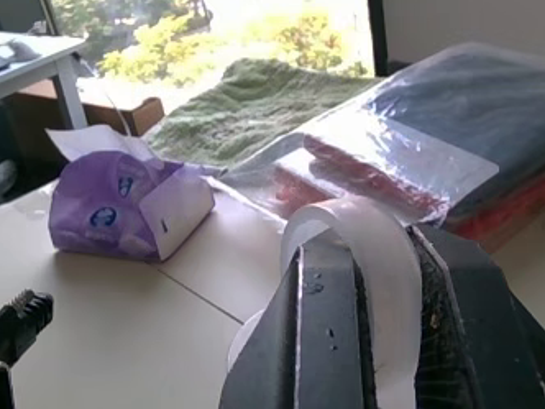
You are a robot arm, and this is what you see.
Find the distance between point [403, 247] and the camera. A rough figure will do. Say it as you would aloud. nine centimetres
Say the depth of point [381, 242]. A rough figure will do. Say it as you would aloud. nine centimetres
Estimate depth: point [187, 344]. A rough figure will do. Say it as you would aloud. forty-five centimetres
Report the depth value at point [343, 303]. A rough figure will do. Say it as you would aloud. seven centimetres
